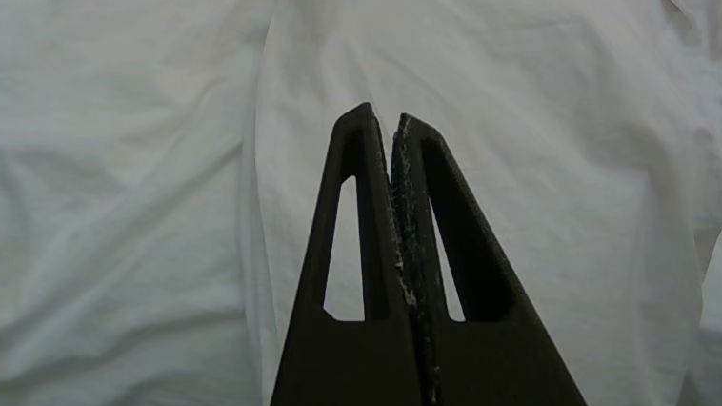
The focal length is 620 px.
I'd like the distance from the camera to the spot at x=10, y=78.
=> 41.6 cm
Range to the spot at x=535, y=54?
=> 40.2 cm
distance from the spot at x=32, y=377 to the spot at x=588, y=261?
=> 35.5 cm
Is the spot at x=37, y=131 more distant from the camera than 20 cm? (Y/N)
=> Y
What's the length of the vector from the spot at x=37, y=131 to the spot at x=535, y=54?
=> 33.8 cm
